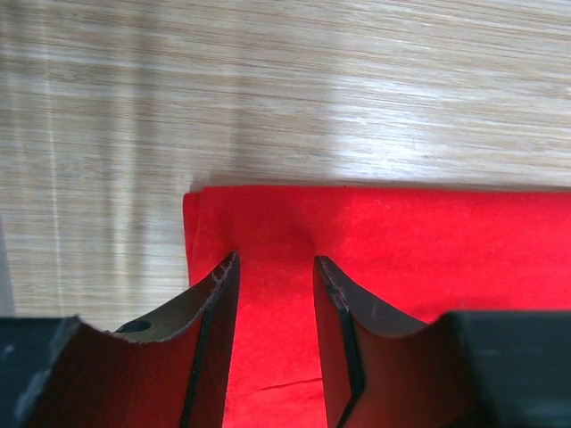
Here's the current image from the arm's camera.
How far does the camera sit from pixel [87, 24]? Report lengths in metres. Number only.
0.114
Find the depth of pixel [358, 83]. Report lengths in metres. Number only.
0.131
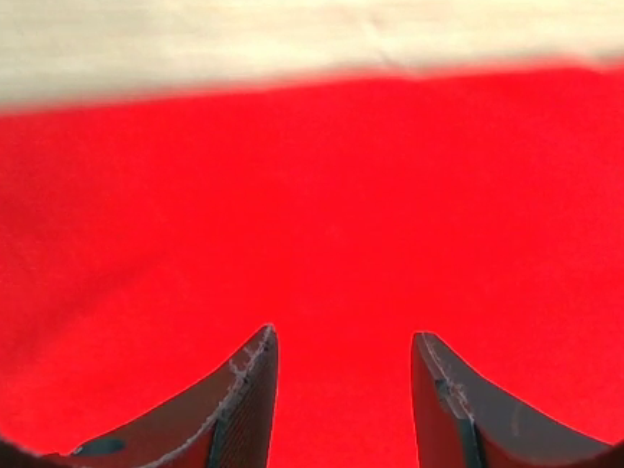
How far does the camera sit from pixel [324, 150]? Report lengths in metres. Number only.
0.252
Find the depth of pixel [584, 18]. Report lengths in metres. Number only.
0.280
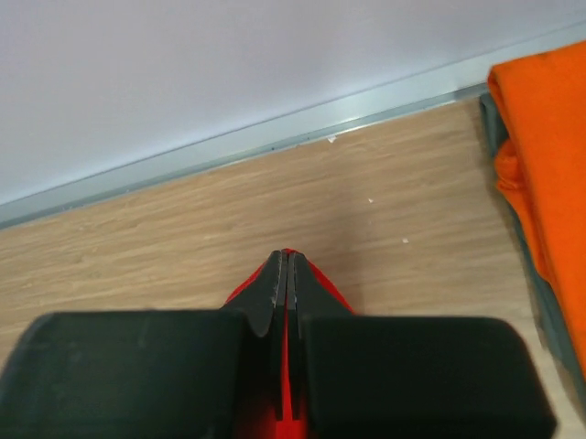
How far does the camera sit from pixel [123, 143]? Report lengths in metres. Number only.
0.304
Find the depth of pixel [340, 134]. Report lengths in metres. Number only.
0.270
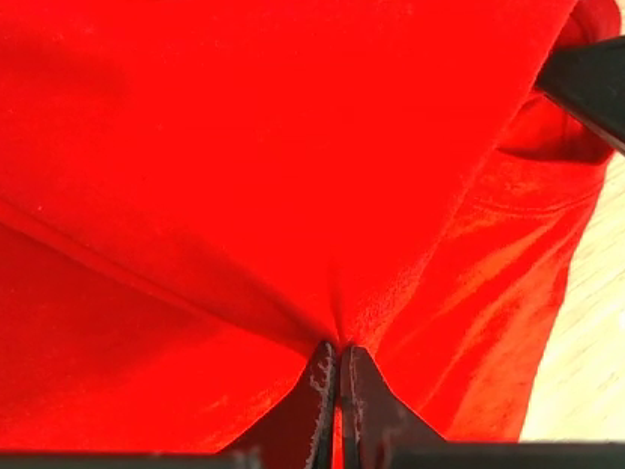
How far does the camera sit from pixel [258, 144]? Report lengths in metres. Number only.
0.144
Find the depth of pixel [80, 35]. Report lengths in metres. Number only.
0.120
